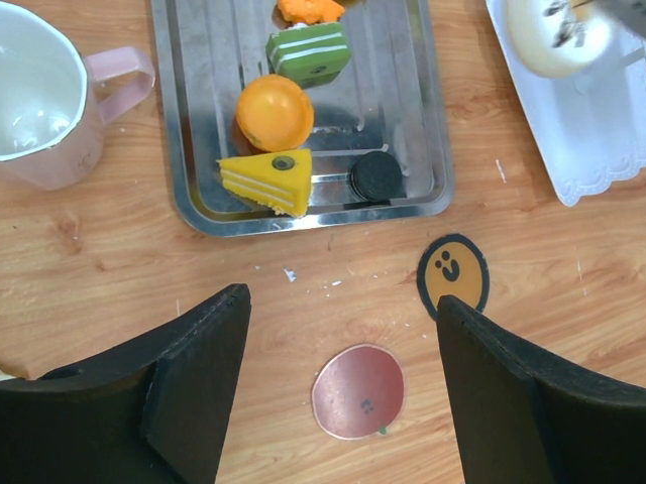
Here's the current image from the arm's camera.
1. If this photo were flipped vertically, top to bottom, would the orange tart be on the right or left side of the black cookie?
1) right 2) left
2)
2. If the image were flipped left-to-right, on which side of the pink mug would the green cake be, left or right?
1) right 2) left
2)
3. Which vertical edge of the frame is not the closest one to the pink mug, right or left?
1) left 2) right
2)
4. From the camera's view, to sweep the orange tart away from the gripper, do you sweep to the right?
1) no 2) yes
1)
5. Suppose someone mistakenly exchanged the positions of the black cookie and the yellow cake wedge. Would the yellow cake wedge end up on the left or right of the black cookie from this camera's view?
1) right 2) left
1)
